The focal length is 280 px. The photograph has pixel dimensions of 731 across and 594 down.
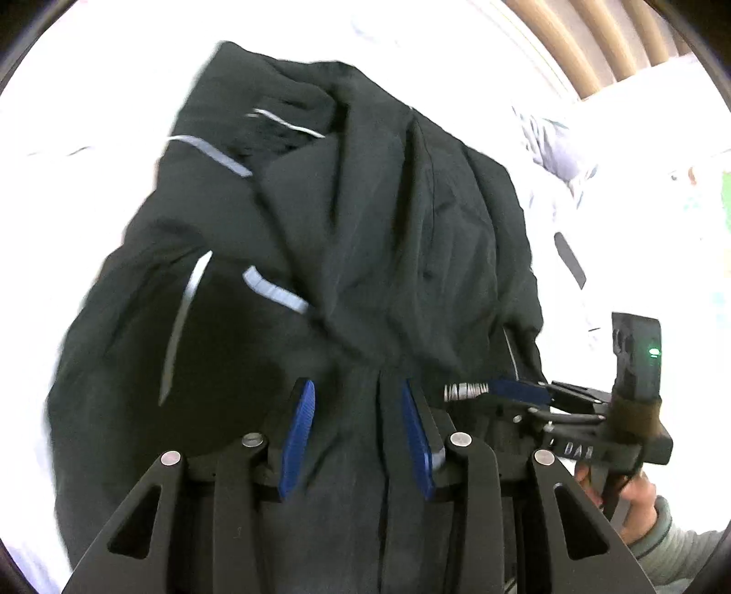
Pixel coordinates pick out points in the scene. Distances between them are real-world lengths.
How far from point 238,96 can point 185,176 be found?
118mm

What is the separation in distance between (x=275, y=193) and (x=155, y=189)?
0.096 metres

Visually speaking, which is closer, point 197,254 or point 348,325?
point 197,254

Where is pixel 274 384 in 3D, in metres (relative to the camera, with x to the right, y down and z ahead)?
(-0.059, 0.050, 0.180)

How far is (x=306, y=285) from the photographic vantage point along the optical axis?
211 mm

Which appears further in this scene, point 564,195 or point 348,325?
point 564,195

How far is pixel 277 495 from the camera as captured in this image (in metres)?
0.064

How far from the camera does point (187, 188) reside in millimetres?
166

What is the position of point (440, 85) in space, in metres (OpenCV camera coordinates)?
(0.174, -0.493, 0.452)

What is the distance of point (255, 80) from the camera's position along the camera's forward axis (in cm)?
21.3

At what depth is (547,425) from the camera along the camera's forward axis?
0.515 feet

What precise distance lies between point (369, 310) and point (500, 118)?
727 mm

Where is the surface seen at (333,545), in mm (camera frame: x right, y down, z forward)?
(-22, 184, 165)

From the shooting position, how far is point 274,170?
7.87 inches

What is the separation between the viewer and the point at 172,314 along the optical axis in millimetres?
151

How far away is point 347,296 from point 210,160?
0.163 metres

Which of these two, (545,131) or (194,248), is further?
(545,131)

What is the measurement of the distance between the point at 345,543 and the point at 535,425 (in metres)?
0.173

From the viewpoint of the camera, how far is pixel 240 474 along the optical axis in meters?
0.063

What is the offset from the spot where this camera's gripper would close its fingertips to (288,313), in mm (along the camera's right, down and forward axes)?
(-52, -33, 68)

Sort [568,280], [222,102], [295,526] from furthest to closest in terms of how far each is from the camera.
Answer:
[568,280]
[222,102]
[295,526]

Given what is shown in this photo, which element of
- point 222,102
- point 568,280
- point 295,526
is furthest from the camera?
point 568,280

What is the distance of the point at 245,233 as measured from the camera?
7.55 inches

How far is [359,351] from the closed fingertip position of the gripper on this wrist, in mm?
93

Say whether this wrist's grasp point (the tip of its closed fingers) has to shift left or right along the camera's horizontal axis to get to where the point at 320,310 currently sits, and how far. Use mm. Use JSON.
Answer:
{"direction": "left", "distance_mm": 31}

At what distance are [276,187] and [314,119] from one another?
0.118m

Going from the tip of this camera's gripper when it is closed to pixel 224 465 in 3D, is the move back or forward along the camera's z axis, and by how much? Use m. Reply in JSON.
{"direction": "back", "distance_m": 0.065}
